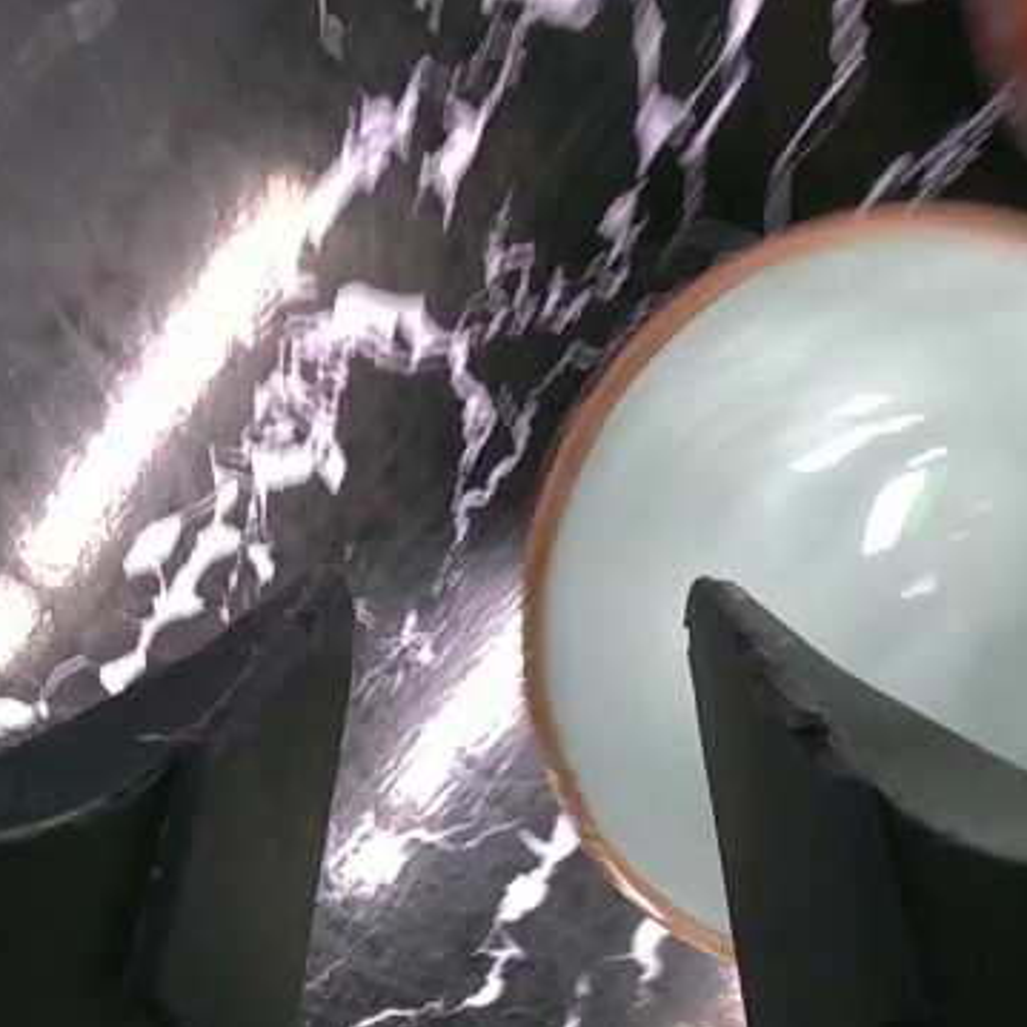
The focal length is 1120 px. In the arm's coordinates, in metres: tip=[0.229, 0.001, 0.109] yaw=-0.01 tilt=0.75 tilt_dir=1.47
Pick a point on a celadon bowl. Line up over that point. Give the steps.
Celadon bowl: pixel (951, 441)
Where the gripper would land: (520, 589)
Offset right in the picture ≈ 0.079 m
Offset up in the picture ≈ 0.018 m
Picture right, in the arm's axes = (cos(yaw), sin(yaw)) = (cos(-0.01), sin(-0.01)) = (1.000, -0.010)
Picture up, in the arm's axes = (-sin(yaw), cos(yaw)) = (0.010, 1.000)
Move = offset right × picture right + offset up × picture up = 0.079 × (1.000, -0.010) + 0.018 × (0.010, 1.000) = (0.079, 0.017) m
Target = tip + move = (0.229, 0.001) + (0.079, 0.017) = (0.308, 0.018) m
Length of the move = √(0.079² + 0.017²) = 0.081 m
Already lined up (within 0.02 m)? 0.081 ≥ 0.02, so no
